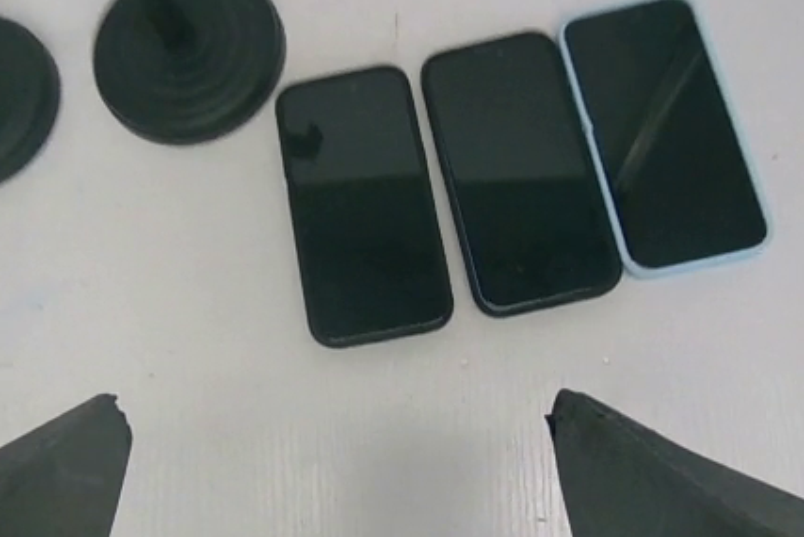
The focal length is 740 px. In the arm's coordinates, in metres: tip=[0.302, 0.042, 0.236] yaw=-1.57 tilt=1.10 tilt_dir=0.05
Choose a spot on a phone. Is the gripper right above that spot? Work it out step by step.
Phone: pixel (364, 213)
Going straight down, the gripper lands at: (396, 454)
Gap right in the picture ≈ -0.014 m
Gap up in the picture ≈ 0.124 m
Picture right, in the arm's axes = (cos(yaw), sin(yaw)) = (cos(-1.57), sin(-1.57)) = (0.001, -1.000)
Picture up, in the arm's axes = (-sin(yaw), cos(yaw)) = (1.000, 0.001)
Move = gap right * picture right + gap up * picture up = -0.014 * (0.001, -1.000) + 0.124 * (1.000, 0.001) = (0.124, 0.014) m
Goal = tip + move = (0.302, 0.042) + (0.124, 0.014) = (0.426, 0.056) m
Length of the move = sqrt(0.124^2 + 0.014^2) = 0.125 m
Lined up (within 0.02 m)? 0.125 >= 0.02, so no
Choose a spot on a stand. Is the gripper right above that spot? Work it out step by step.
Stand: pixel (191, 44)
Going straight down, the gripper lands at: (396, 454)
Gap right in the picture ≈ -0.109 m
Gap up in the picture ≈ 0.225 m
Picture right, in the arm's axes = (cos(yaw), sin(yaw)) = (cos(-1.57), sin(-1.57)) = (0.001, -1.000)
Picture up, in the arm's axes = (-sin(yaw), cos(yaw)) = (1.000, 0.001)
Move = gap right * picture right + gap up * picture up = -0.109 * (0.001, -1.000) + 0.225 * (1.000, 0.001) = (0.225, 0.109) m
Goal = tip + move = (0.302, 0.042) + (0.225, 0.109) = (0.527, 0.151) m
Length of the move = sqrt(0.225^2 + 0.109^2) = 0.250 m
Lined up (within 0.02 m)? 0.250 >= 0.02, so no
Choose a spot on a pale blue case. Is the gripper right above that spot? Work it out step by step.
Pale blue case: pixel (635, 266)
Going straight down, the gripper lands at: (396, 454)
Gap right in the picture ≈ 0.121 m
Gap up in the picture ≈ 0.090 m
Picture right, in the arm's axes = (cos(yaw), sin(yaw)) = (cos(-1.57), sin(-1.57)) = (0.001, -1.000)
Picture up, in the arm's axes = (-sin(yaw), cos(yaw)) = (1.000, 0.001)
Move = gap right * picture right + gap up * picture up = 0.121 * (0.001, -1.000) + 0.090 * (1.000, 0.001) = (0.090, -0.121) m
Goal = tip + move = (0.302, 0.042) + (0.090, -0.121) = (0.392, -0.079) m
Length of the move = sqrt(0.090^2 + (-0.121)^2) = 0.151 m
Lined up (within 0.02 m)? 0.151 >= 0.02, so no
